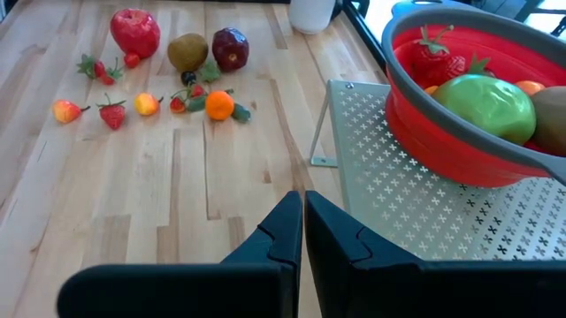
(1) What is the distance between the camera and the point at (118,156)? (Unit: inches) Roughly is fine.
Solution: ~15 inches
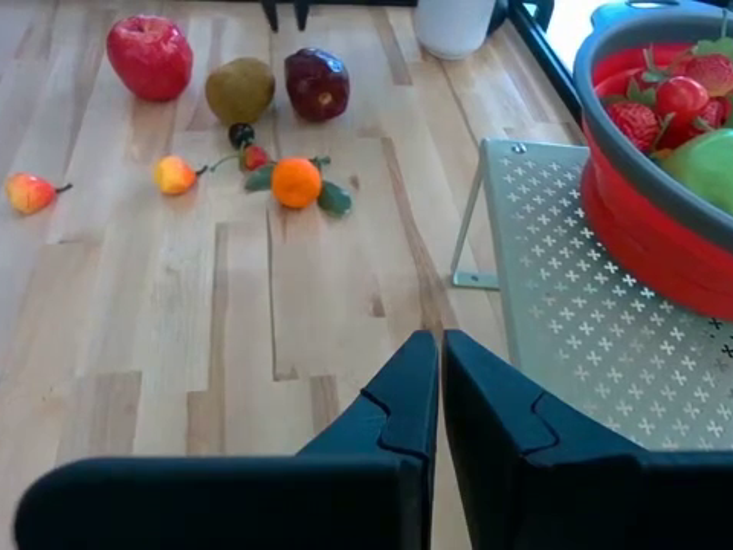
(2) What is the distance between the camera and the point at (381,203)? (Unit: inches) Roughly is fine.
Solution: ~18 inches
